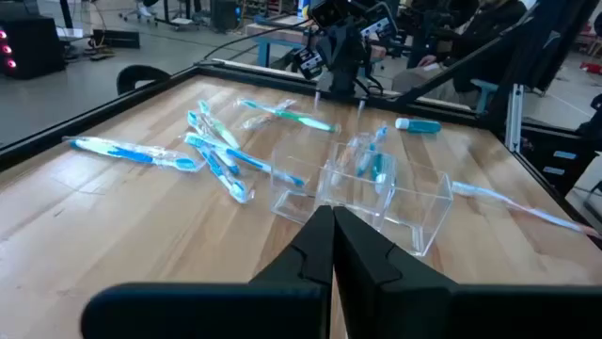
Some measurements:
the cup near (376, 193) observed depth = 16.4 in
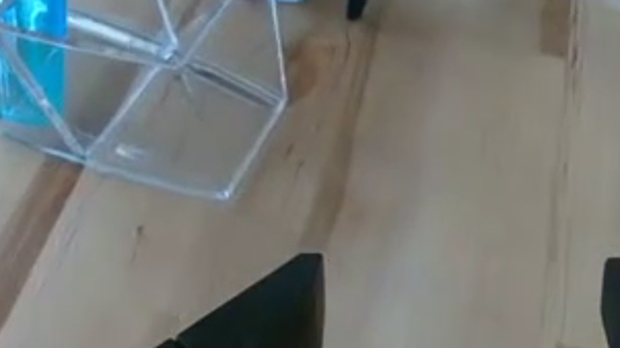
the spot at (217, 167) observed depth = 10.4 in
